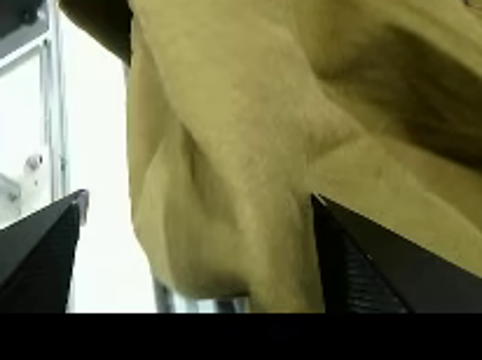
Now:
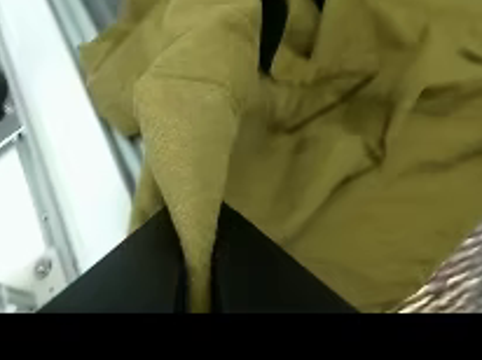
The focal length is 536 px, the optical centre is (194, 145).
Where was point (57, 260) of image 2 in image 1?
[47, 157]
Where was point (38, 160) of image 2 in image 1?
[56, 66]
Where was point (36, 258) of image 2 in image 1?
[29, 153]
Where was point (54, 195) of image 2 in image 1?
[62, 99]
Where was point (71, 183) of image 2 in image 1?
[79, 91]
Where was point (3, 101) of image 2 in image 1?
[38, 7]
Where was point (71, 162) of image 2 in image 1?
[84, 72]
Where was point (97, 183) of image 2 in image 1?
[101, 94]
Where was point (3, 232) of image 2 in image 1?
[10, 127]
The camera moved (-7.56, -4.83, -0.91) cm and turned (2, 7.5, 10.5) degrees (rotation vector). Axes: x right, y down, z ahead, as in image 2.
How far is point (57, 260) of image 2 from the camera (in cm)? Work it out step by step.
Match in image 1: (47, 157)
Lens distortion: small
Corrected for the turn = (47, 157) rotated by (-2, -7.5, -10.5) degrees = (-25, 211)
Disparity in x = -25 - 57 = -82 px
Pixels from centre = -25 - 194 = -219 px
Depth = (focal length × move right - pixels from centre × move ahead) / disparity = (536 × (-7.56) - (-219) × (-0.91)) / (-82) = (-4052.16 - 199.29) / (-82) = -4251.45 / (-82) = 51.8 cm
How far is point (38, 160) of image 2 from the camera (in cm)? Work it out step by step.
Match in image 1: (56, 66)
Lens distortion: small
Corrected for the turn = (56, 66) rotated by (-2, -7.5, -10.5) degrees = (-32, 116)
Disparity in x = -32 - 38 = -70 px
Pixels from centre = -32 - 194 = -226 px
Depth = (focal length × move right - pixels from centre × move ahead) / disparity = (536 × (-7.56) - (-226) × (-0.91)) / (-70) = (-4052.16 - 205.66) / (-70) = -4257.82 / (-70) = 60.8 cm
